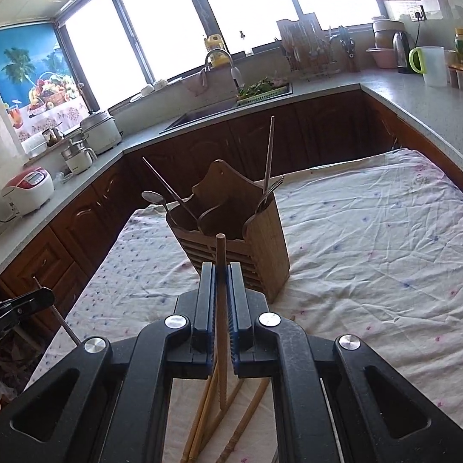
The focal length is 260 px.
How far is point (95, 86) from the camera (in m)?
2.143
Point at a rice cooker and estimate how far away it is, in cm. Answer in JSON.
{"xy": [31, 187], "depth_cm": 110.2}
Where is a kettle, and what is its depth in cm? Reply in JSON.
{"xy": [402, 49], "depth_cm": 89.2}
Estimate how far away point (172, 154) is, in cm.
149.6
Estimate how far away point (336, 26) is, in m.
1.407
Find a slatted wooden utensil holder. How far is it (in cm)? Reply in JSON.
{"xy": [225, 200], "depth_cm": 35.5}
